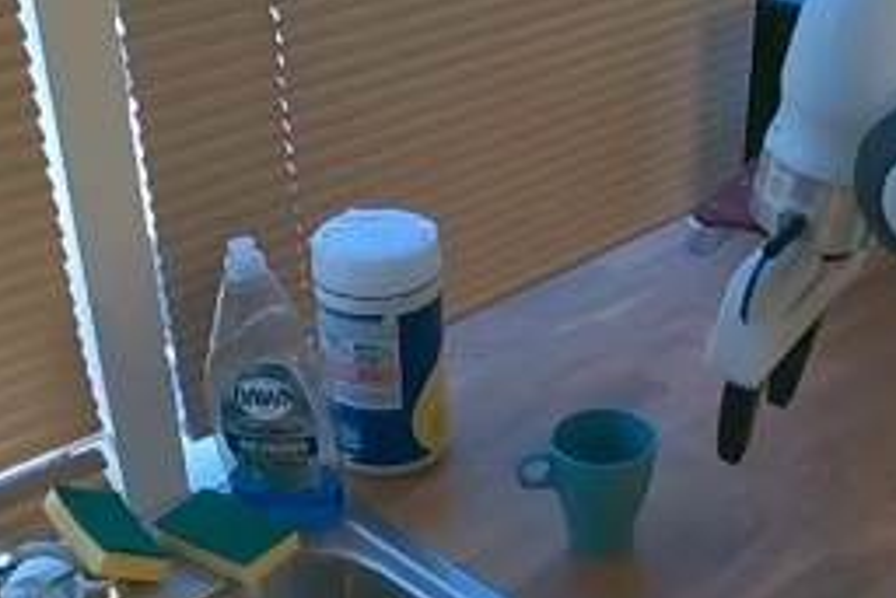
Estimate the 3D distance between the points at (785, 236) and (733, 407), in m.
0.14
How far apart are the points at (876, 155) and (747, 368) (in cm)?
17.3
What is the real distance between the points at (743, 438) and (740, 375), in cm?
9.5
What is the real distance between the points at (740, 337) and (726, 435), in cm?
12.1
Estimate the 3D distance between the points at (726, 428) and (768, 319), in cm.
13.1
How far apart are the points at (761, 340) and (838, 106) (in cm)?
14.5
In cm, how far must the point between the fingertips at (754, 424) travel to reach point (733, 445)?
5.2
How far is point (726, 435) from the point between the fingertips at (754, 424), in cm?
5.5
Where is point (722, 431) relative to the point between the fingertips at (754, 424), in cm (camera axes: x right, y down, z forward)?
-3.0, 0.3, -4.7
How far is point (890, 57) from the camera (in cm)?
79.7
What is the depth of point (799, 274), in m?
0.86
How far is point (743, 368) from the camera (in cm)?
86.9
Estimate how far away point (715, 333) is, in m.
0.87
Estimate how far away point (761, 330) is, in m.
0.85
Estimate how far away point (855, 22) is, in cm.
79.2
